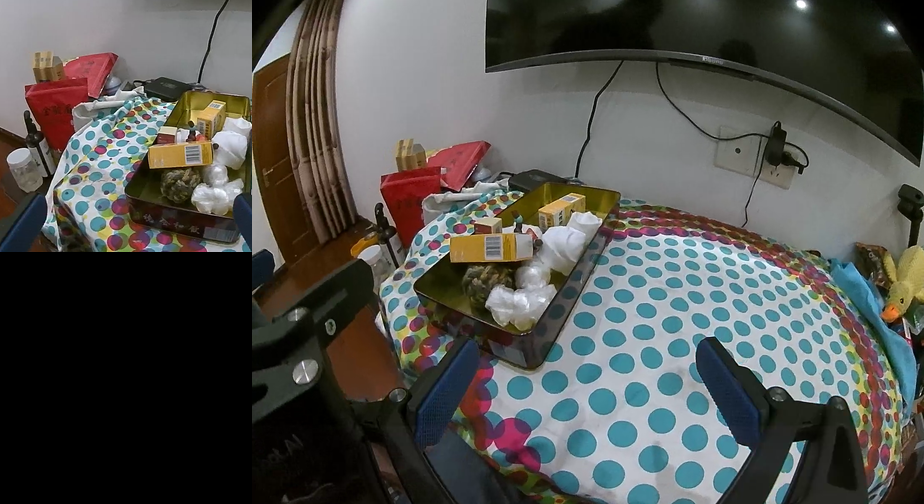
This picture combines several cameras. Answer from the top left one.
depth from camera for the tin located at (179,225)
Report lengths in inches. Somewhere near 10.0 inches.
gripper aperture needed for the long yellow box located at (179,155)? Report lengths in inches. roughly 1.3 inches
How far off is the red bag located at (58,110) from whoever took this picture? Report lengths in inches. 21.6 inches or so.
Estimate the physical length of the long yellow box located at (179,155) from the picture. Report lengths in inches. About 3.4 inches, I think.
